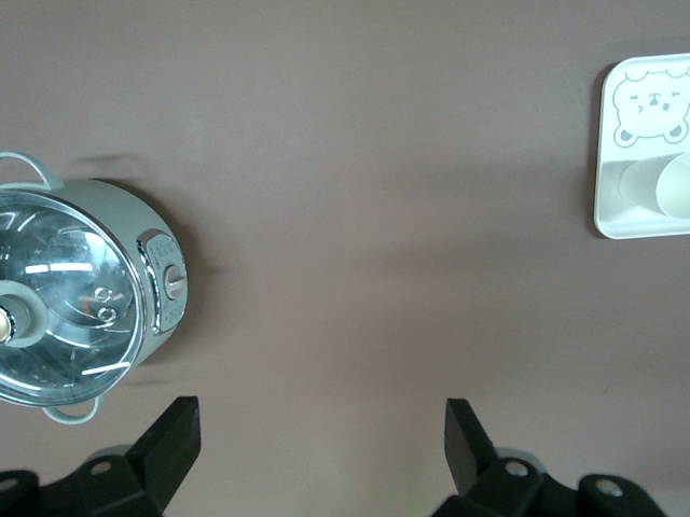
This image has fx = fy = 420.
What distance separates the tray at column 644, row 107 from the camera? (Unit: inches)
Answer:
20.3
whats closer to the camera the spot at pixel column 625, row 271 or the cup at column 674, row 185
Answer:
cup at column 674, row 185
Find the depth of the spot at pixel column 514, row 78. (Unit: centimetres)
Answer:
51.2
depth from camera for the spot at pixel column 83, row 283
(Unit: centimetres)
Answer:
50.8
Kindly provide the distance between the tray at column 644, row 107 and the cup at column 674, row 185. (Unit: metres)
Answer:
0.125
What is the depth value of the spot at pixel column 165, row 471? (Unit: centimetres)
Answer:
12.3
